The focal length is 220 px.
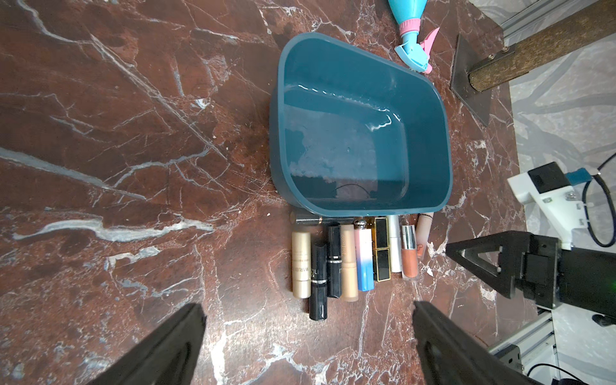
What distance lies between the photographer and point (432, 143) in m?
0.314

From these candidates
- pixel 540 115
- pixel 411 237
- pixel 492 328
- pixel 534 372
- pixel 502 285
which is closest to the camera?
pixel 502 285

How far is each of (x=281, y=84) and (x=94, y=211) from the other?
6.97 inches

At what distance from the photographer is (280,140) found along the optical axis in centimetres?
17.9

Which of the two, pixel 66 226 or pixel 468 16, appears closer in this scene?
pixel 66 226

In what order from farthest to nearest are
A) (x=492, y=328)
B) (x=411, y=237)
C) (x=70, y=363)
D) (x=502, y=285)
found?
(x=492, y=328)
(x=411, y=237)
(x=502, y=285)
(x=70, y=363)

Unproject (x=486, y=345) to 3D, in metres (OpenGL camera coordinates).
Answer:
(0.340, -0.273, -0.406)

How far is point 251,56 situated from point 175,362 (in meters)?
0.261

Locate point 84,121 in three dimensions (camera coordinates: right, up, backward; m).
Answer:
(-0.178, 0.052, -0.173)

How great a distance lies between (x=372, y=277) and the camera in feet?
0.883

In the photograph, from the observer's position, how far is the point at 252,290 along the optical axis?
0.718 feet

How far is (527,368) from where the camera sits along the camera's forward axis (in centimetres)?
46.6

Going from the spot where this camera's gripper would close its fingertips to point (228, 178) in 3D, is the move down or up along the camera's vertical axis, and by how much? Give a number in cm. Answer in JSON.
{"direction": "up", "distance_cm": 6.2}

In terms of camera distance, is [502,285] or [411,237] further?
[411,237]

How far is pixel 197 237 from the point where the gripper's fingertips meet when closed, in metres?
0.147

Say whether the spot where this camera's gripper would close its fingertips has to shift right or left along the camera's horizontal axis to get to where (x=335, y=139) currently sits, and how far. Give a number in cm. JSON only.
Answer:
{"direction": "right", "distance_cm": 3.8}

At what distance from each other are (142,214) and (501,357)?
613mm

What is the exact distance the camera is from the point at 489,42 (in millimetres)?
546

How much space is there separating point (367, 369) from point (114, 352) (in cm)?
26.9

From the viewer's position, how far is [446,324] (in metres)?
0.076

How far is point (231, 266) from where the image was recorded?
21.2 centimetres

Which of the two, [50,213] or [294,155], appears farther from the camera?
[294,155]

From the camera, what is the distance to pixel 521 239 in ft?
0.748

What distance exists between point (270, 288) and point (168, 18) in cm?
27.1

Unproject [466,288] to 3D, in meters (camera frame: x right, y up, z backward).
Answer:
(0.294, -0.167, -0.395)

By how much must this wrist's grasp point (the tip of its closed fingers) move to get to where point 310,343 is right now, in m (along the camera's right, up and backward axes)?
(0.004, -0.110, -0.147)

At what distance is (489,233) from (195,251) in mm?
550
